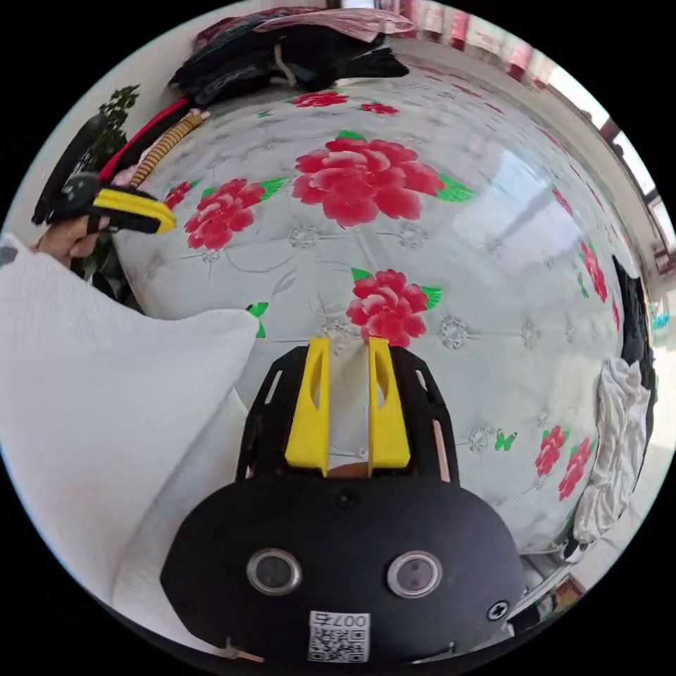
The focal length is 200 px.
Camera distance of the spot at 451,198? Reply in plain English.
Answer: In this image, the depth of the spot at 451,198 is roughly 0.212 m.
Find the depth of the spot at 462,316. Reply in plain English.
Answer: Looking through the camera, the spot at 462,316 is about 0.202 m away.
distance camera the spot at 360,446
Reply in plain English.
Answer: From where the picture was taken, the spot at 360,446 is about 0.194 m away.
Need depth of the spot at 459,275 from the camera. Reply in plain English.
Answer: The distance between the lens and the spot at 459,275 is 0.205 m.
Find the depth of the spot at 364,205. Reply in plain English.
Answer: In this image, the depth of the spot at 364,205 is roughly 0.217 m.
